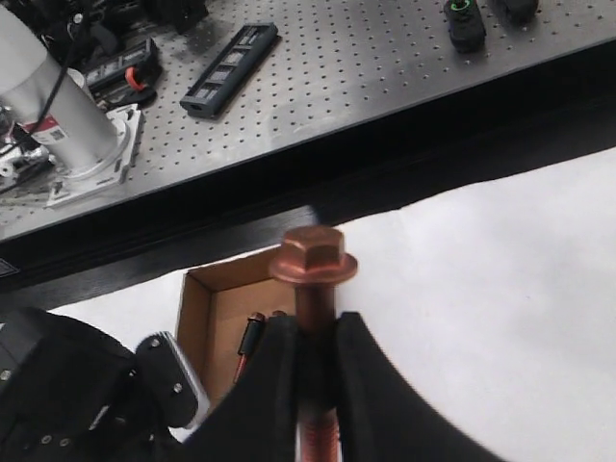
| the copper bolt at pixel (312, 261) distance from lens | 10 cm |
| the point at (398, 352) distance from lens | 44 cm |
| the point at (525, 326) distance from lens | 42 cm |
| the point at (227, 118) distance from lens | 66 cm |
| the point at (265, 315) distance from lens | 51 cm |
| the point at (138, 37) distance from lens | 93 cm |
